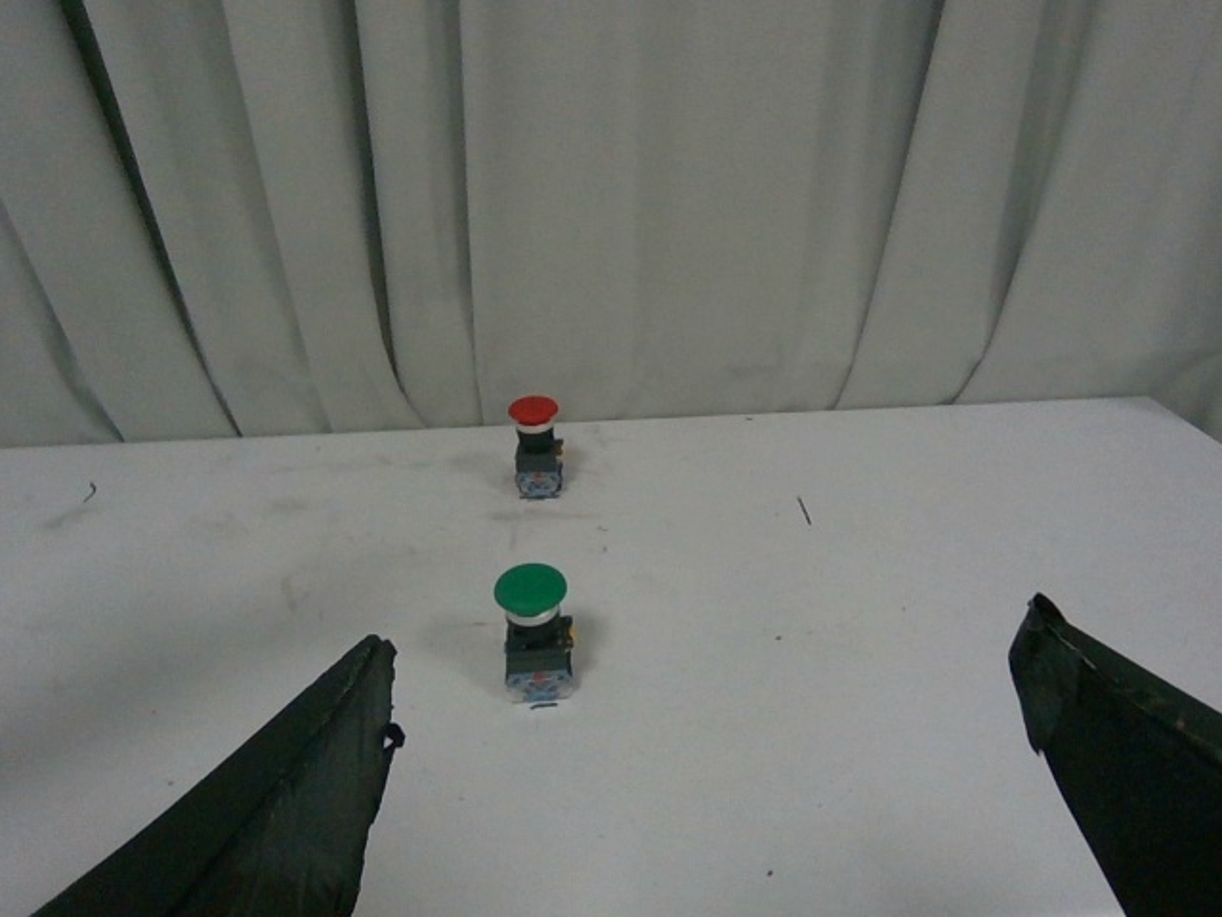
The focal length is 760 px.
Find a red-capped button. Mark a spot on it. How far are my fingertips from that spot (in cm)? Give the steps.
Where the fingertips would meet: pixel (671, 638), depth ≈ 10.0 cm
Red-capped button: pixel (537, 409), depth ≈ 57.8 cm
Forward = object depth − fingertip depth = 57.8 − 10.0 = 47.8 cm
Right of the fingertips ≈ -6.4 cm
Down from the fingertips ≈ -6.6 cm
Total distance = √(forward² + right² + down²) = √(47.8² + (-6.4)² + (-6.6)²) = 48.7 cm
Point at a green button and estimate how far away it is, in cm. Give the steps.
Pixel: (527, 591)
Edges: (495, 590), (566, 590)
Span in pixels = 566 − 495 = 71 px
Real span ≈ 3.7 cm
Distance = focal length × real span / span in pixels = 760 × 3.7 / 71 = 39.6 cm
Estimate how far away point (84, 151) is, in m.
0.560
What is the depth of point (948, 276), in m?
0.629
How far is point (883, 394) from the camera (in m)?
0.710
